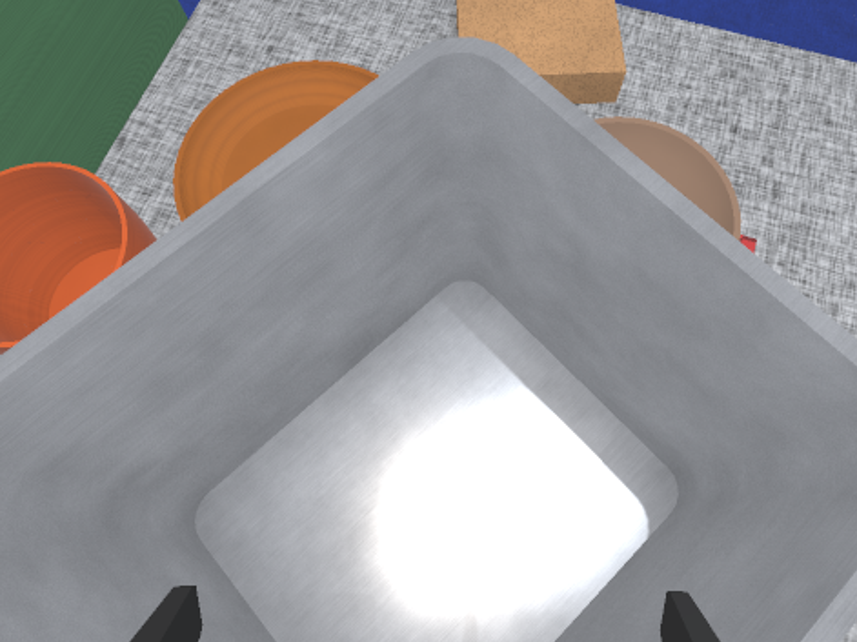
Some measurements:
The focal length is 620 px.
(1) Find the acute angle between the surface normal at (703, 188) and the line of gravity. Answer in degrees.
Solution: about 56 degrees
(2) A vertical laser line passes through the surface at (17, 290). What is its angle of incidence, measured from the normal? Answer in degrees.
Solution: about 79 degrees
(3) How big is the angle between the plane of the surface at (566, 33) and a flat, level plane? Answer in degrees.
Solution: about 0 degrees
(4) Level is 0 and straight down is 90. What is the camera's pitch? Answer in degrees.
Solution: about 71 degrees
